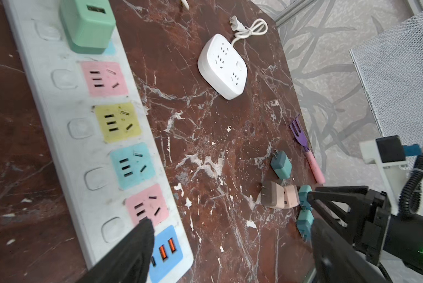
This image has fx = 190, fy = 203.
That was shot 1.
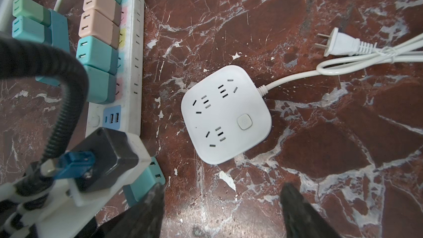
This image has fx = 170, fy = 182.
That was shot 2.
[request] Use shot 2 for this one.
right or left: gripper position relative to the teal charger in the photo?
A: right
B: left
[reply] A
